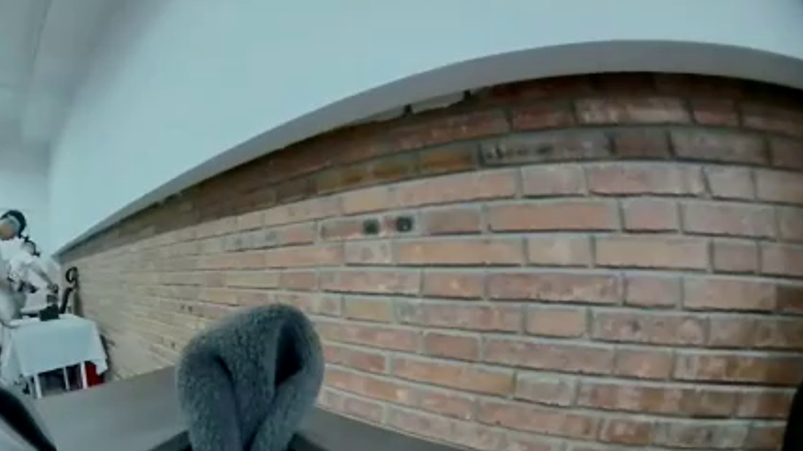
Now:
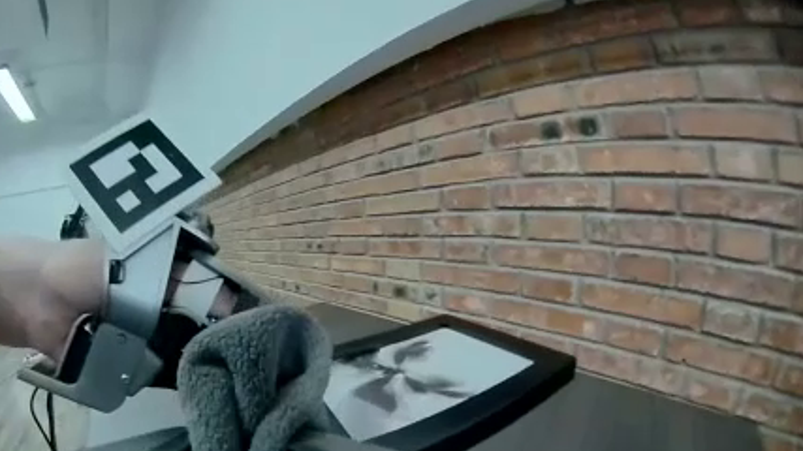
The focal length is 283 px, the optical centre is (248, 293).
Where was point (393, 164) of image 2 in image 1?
[247, 244]
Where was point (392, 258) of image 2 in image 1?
hidden
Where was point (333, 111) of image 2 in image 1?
[208, 189]
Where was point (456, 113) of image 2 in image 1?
[297, 206]
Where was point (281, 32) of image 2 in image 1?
[171, 112]
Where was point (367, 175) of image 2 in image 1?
[228, 251]
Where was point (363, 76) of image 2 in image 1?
[229, 165]
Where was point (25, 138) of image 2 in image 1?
out of view
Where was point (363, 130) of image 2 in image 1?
[228, 211]
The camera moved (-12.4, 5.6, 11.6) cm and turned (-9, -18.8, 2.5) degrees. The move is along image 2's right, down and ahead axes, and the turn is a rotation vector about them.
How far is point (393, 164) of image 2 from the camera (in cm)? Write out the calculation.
Match in image 1: (247, 244)
Lens distortion: too large to triangulate
Estimated depth: about 67.8 cm
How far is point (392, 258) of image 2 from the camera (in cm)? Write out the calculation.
Match in image 1: hidden, so can't triangulate
Estimated depth: about 75.6 cm
